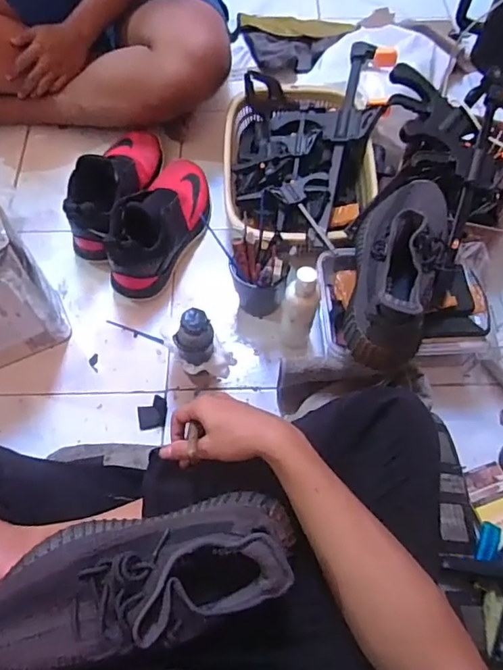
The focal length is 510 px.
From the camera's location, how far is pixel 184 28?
0.811 metres

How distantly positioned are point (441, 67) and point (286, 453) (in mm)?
856

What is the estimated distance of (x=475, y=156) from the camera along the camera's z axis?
31.57 inches

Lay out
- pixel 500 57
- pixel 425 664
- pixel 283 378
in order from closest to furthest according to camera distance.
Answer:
pixel 425 664
pixel 283 378
pixel 500 57

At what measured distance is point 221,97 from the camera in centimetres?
103.6

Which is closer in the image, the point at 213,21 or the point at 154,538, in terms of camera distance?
the point at 154,538

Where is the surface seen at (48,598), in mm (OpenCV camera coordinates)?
(-182, 237, 456)

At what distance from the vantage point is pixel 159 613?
43.2 cm

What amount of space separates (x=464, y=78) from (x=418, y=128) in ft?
0.996

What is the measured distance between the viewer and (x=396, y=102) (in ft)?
2.776

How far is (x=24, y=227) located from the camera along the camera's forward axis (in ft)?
2.881

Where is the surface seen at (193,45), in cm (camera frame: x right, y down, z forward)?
(-9.2, -46.2, 81.0)

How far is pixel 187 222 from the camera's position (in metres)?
0.830

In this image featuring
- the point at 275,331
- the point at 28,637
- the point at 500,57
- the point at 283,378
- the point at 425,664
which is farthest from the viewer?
the point at 500,57

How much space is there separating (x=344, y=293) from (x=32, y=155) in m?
0.657

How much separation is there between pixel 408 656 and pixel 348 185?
2.304ft

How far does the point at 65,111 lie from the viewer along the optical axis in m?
0.924

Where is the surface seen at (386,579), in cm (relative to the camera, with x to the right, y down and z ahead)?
(11.3, 20.6, 42.7)

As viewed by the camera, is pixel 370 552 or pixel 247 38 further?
pixel 247 38

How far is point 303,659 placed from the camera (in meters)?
0.463

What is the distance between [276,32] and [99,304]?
0.715 metres

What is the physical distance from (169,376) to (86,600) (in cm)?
35.3

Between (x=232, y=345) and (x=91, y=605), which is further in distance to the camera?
(x=232, y=345)
